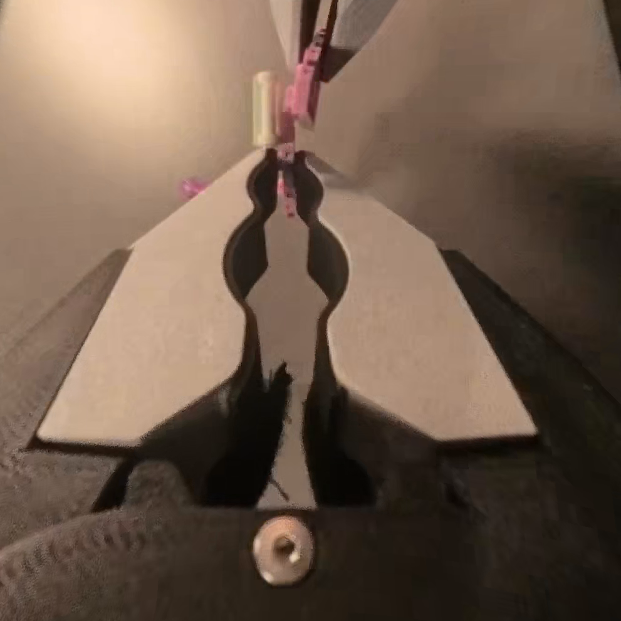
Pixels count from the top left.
**What's the distance between the small cream cylinder at pixel x=266, y=106 and point x=61, y=549? [centimetres] A rough figure will do.**
Approx. 9 cm.

**Tell me the distance from the viewpoint to the small cream cylinder at pixel x=266, y=106. [centimetres] A rough figure will do.**
Approx. 11 cm.

**Where along the depth axis is point x=61, y=549, counting from the camera? [centimetres] A rough figure will do.**
Approx. 6 cm.

**Kindly provide the distance between point x=86, y=437 and point x=203, y=254. [centimetres] A rough figure will do.**
Approx. 4 cm.

